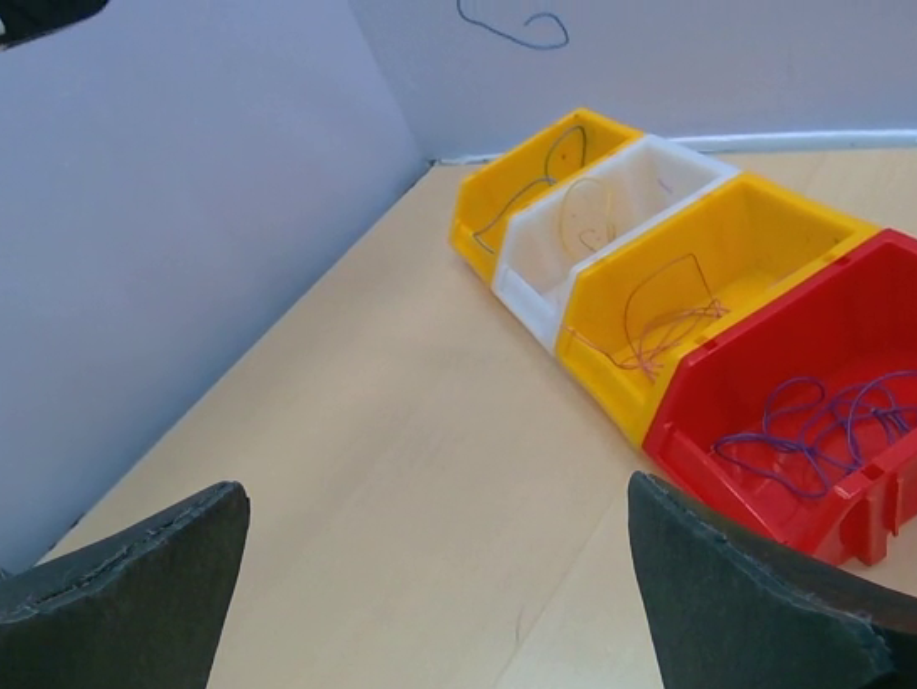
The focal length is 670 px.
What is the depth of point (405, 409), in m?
0.572
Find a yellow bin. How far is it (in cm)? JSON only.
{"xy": [751, 239], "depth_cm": 48.0}
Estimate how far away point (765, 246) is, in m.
0.470
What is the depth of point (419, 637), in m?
0.412
